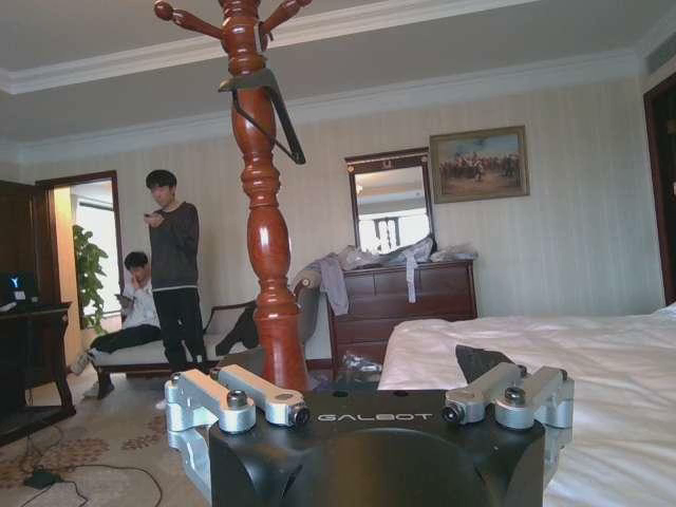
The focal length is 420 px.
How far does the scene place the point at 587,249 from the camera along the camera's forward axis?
351.5cm

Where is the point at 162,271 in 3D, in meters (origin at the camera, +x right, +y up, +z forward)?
(-1.293, -0.092, 3.007)

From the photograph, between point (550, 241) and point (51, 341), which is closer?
point (51, 341)

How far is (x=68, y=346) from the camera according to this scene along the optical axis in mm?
4531

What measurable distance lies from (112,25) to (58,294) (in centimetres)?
296.9

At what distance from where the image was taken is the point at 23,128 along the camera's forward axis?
3996 mm

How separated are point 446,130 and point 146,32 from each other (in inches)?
97.88

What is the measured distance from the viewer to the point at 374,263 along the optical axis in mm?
3376

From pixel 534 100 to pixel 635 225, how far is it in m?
1.351

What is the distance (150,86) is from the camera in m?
3.354

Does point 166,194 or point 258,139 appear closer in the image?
point 258,139

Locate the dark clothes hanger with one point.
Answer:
(284, 121)

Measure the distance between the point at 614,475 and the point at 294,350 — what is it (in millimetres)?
505

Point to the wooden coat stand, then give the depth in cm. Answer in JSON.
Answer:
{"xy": [264, 242], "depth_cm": 76.2}

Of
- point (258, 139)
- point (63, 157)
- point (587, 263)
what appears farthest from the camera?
point (63, 157)

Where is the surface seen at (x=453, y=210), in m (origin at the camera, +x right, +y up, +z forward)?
(1.007, 0.432, 3.696)

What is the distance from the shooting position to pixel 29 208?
4.197 metres

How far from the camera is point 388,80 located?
3.641m

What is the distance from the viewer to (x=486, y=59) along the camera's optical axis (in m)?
3.410
